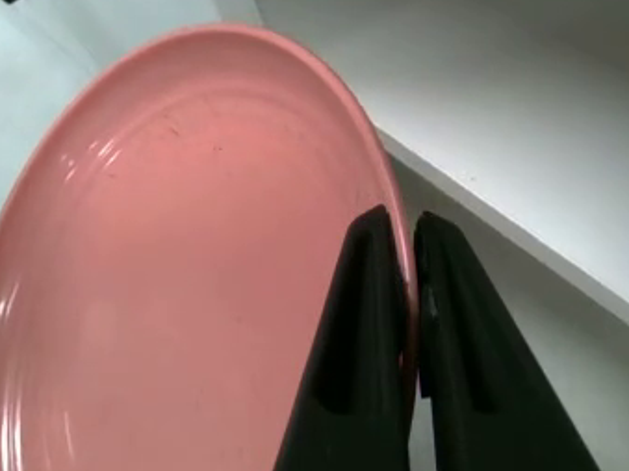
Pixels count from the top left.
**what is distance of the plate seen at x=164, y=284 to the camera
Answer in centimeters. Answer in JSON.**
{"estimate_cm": 17.6}

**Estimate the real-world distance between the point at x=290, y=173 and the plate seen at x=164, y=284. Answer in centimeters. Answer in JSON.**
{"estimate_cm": 5.4}

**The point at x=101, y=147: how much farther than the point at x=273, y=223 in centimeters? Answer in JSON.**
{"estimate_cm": 4.0}

